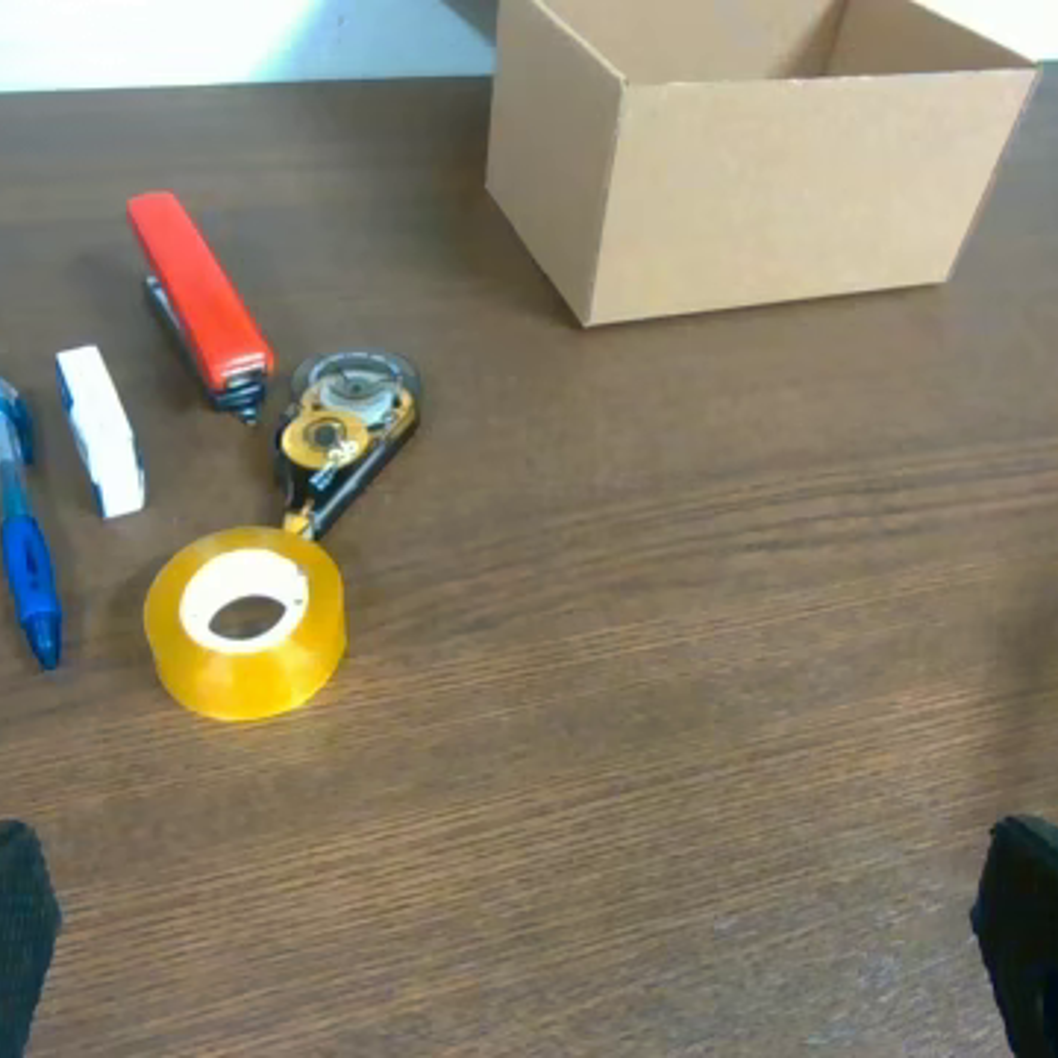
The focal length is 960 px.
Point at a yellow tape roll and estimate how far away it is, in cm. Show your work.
Pixel: (242, 677)
Endpoints: (145, 629), (341, 617)
Size in pixels = √((341 - 145)² + (629 - 617)²) = 196 px
True size ≈ 5.2 cm
Depth = focal length × true size / size in pixels = 960 × 5.2 / 196 = 25.5 cm
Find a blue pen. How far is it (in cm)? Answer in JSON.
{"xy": [7, 436], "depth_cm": 31.3}
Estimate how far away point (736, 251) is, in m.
0.400
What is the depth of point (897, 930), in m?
0.236
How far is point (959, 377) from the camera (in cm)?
40.9
